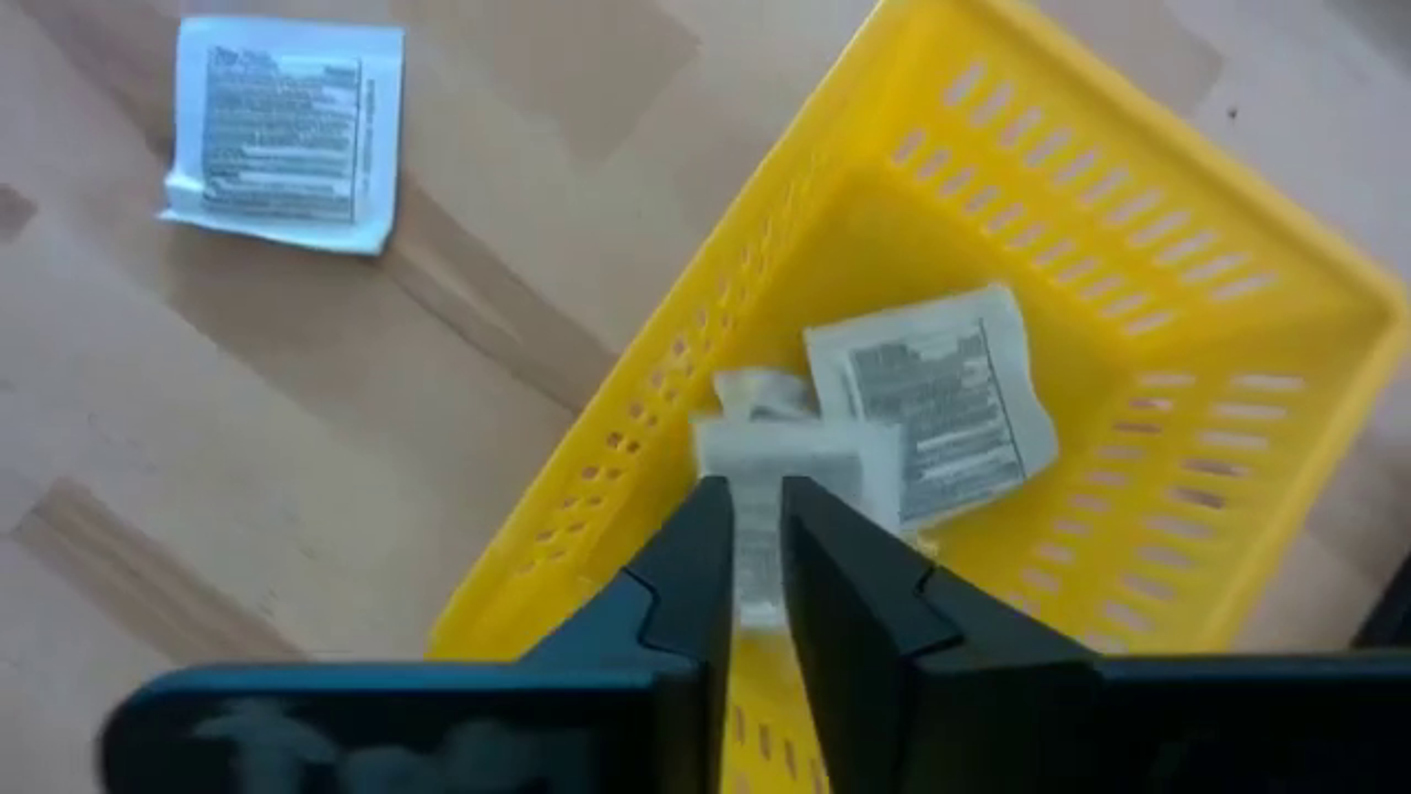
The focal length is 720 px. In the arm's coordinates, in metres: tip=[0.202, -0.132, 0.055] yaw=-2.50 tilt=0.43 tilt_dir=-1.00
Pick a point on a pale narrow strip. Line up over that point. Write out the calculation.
Pale narrow strip: pixel (761, 451)
Spot straight below the gripper: (736, 488)
Gap right in the image ≈ 0.004 m
Gap up in the image ≈ 0.010 m
Image right, in the arm's axes = (cos(yaw), sin(yaw)) = (cos(-2.50), sin(-2.50)) = (-0.801, -0.598)
Image up, in the arm's axes = (-sin(yaw), cos(yaw)) = (0.598, -0.801)
Move = gap right · image right + gap up · image up = 0.004 · (-0.801, -0.598) + 0.010 · (0.598, -0.801) = (0.003, -0.010) m
New position = tip + move = (0.202, -0.132) + (0.003, -0.010) = (0.205, -0.142) m
Distance to move = √(0.003² + (-0.010)²) = 0.010 m
Lined up to begin with (within 0.02 m)? 0.010 < 0.02, so yes
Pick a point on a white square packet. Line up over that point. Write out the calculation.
White square packet: pixel (938, 398)
Spot straight below the gripper: (736, 488)
Gap right in the image ≈ 0.046 m
Gap up in the image ≈ 0.022 m
Image right, in the arm's axes = (cos(yaw), sin(yaw)) = (cos(-2.50), sin(-2.50)) = (-0.801, -0.598)
Image up, in the arm's axes = (-sin(yaw), cos(yaw)) = (0.598, -0.801)
Move = gap right · image right + gap up · image up = 0.046 · (-0.801, -0.598) + 0.022 · (0.598, -0.801) = (-0.024, -0.045) m
New position = tip + move = (0.202, -0.132) + (-0.024, -0.045) = (0.178, -0.177) m
Distance to move = √((-0.024)² + (-0.045)²) = 0.051 m
Lined up to begin with (within 0.02 m)? 0.051 ≥ 0.02, so no
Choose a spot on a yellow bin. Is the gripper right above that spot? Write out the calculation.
Yellow bin: pixel (1147, 265)
Spot straight below the gripper: (736, 488)
Gap right in the image ≈ 0.087 m
Gap up in the image ≈ 0.050 m
Image right, in the arm's axes = (cos(yaw), sin(yaw)) = (cos(-2.50), sin(-2.50)) = (-0.801, -0.598)
Image up, in the arm's axes = (-sin(yaw), cos(yaw)) = (0.598, -0.801)
Move = gap right · image right + gap up · image up = 0.087 · (-0.801, -0.598) + 0.050 · (0.598, -0.801) = (-0.040, -0.092) m
New position = tip + move = (0.202, -0.132) + (-0.040, -0.092) = (0.162, -0.224) m
Distance to move = √((-0.040)² + (-0.092)²) = 0.100 m
Lined up (within 0.02 m)? 0.100 ≥ 0.02, so no
